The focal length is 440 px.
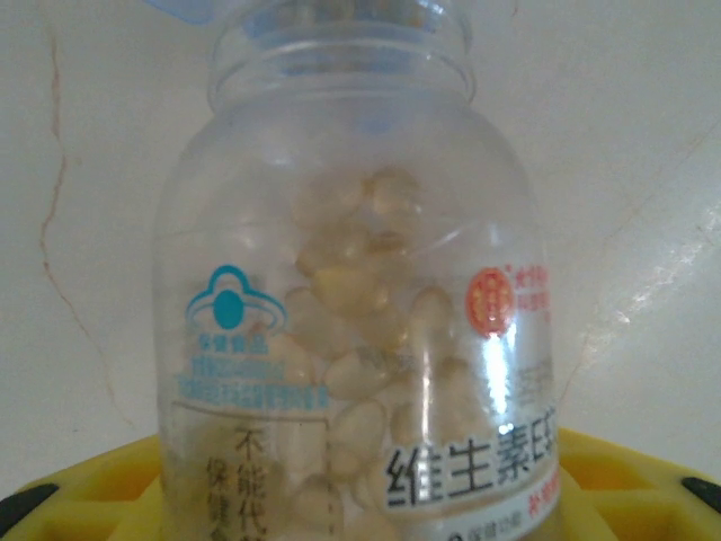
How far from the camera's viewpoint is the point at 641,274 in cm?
11.2

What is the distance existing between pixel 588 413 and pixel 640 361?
22mm

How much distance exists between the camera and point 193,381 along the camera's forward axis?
0.198 feet

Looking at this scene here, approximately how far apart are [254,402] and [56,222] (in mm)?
116

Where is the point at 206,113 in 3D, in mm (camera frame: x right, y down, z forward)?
(-40, -41, 115)

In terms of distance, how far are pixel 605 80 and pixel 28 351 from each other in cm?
19.7

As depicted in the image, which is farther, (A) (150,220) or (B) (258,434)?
(A) (150,220)

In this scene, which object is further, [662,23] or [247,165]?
[662,23]

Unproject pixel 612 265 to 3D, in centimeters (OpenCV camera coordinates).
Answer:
(6.4, -0.1, 11.3)

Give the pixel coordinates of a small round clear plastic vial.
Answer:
(355,282)

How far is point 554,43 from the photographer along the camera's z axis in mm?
97

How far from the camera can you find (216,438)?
0.190 ft

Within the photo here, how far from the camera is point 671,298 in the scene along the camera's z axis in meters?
0.113

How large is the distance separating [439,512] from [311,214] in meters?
0.041

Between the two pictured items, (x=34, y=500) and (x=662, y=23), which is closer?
(x=34, y=500)

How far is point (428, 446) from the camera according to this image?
0.054 meters

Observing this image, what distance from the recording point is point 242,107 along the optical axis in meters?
0.076

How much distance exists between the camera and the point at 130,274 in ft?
0.452
